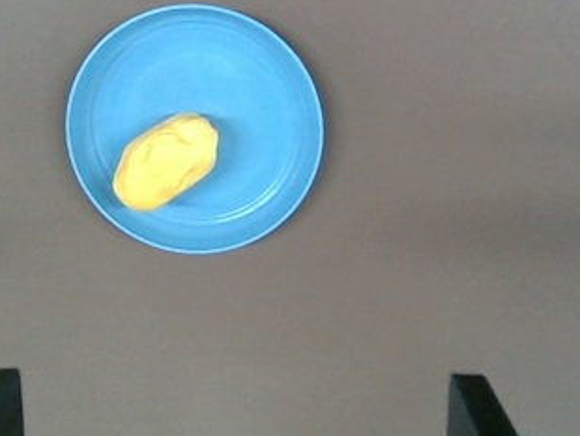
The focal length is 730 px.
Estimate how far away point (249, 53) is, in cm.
56.6
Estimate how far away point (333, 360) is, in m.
0.629
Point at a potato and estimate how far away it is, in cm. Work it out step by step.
Location: (165, 159)
Endpoints: (116, 193), (215, 129)
Span in the image = sqrt((215 - 116)^2 + (193 - 129)^2) = 118 px
Actual span ≈ 8.7 cm
Depth = focal length * actual span / span in the image = 730 * 8.7 / 118 = 53.8 cm
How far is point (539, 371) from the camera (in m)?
0.630
